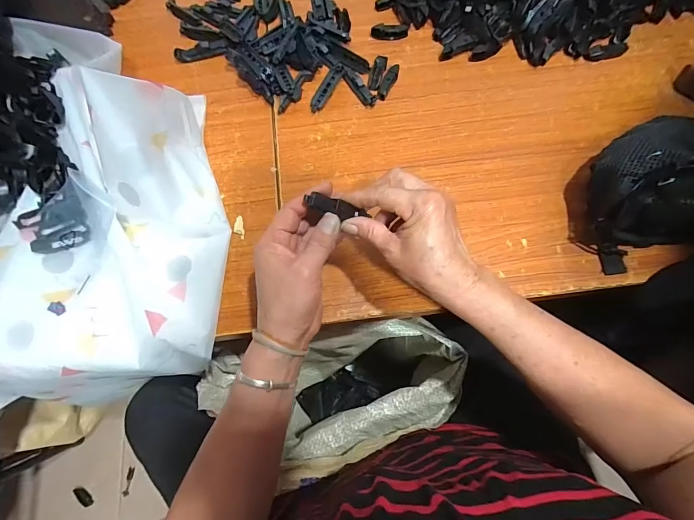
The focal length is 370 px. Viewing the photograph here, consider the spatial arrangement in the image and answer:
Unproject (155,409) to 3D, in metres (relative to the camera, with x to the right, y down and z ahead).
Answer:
(-0.284, 0.222, 0.549)

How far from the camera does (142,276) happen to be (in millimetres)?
412

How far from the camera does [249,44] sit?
0.52 m

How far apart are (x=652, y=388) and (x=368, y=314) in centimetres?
24.8

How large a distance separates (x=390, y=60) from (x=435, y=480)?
1.667ft

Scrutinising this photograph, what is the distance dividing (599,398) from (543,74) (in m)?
0.43

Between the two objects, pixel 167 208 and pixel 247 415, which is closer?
pixel 247 415

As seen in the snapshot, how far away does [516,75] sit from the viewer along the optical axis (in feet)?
1.67

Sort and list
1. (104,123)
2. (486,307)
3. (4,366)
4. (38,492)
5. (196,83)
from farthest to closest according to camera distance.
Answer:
(38,492) > (196,83) > (4,366) > (104,123) > (486,307)

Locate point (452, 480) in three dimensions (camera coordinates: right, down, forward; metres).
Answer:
(0.084, 0.177, 0.296)

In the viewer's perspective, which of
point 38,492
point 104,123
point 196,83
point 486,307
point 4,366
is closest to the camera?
point 486,307

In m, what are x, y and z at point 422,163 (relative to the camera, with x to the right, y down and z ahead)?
(0.095, -0.122, 0.467)

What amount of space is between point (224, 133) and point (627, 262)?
50.9 centimetres

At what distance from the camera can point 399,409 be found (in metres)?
0.45

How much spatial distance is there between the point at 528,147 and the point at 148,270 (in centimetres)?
48.4

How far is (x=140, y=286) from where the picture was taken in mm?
409

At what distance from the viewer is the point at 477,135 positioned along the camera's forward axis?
47.8cm

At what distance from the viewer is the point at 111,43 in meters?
0.47

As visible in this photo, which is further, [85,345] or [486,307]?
[85,345]

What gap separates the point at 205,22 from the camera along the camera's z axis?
539 millimetres

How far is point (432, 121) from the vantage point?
488 mm

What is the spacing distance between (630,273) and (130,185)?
1.796 feet

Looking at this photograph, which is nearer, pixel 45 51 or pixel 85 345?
pixel 85 345
